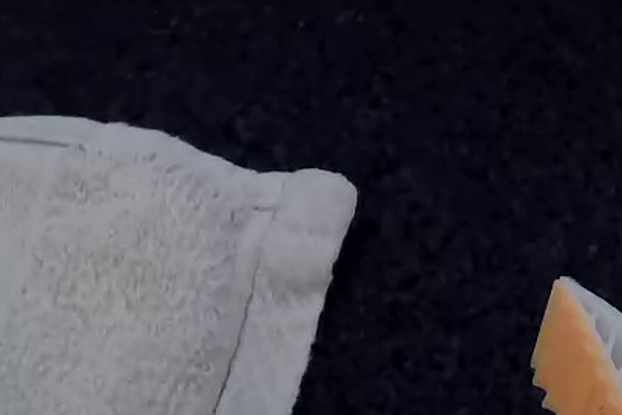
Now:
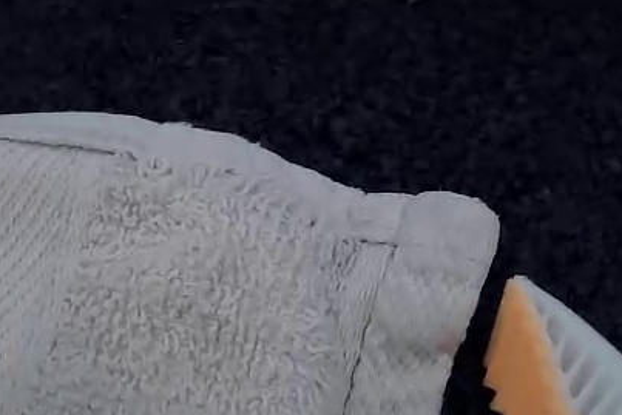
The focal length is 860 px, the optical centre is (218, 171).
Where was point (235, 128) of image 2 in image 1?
[161, 126]
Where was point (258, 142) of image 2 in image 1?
[177, 136]
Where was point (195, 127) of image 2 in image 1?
[130, 125]
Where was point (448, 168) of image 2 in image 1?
[325, 154]
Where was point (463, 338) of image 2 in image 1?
[330, 279]
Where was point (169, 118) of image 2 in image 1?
[111, 119]
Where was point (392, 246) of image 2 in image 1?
[274, 210]
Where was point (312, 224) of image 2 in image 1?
[215, 195]
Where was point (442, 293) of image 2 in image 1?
[310, 245]
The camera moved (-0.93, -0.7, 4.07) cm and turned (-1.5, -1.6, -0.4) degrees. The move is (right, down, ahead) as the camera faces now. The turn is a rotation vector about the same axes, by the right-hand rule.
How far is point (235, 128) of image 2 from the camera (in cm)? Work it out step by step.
In image 1: (161, 126)
Lens distortion: small
Without the rotation = (161, 126) rotated by (1.5, 1.6, 0.4) degrees = (185, 103)
Shift in x = 185 - 235 = -50 px
Pixels from centre = 185 - 218 = -33 px
Depth = (focal length * move right - pixels from centre * move ahead) / shift = (860 * (-0.93) - (-33) * 4.07) / (-50) = (-799.8 - (-134.31)) / (-50) = -665.49 / (-50) = 13.3 cm
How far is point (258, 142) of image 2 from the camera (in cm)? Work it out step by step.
In image 1: (177, 136)
Lens distortion: small
Without the rotation = (177, 136) rotated by (1.5, 1.6, 0.4) degrees = (201, 113)
Shift in x = 201 - 258 = -57 px
Pixels from centre = 201 - 218 = -17 px
Depth = (focal length * move right - pixels from centre * move ahead) / shift = (860 * (-0.93) - (-17) * 4.07) / (-57) = (-799.8 - (-69.19)) / (-57) = -730.61 / (-57) = 12.8 cm
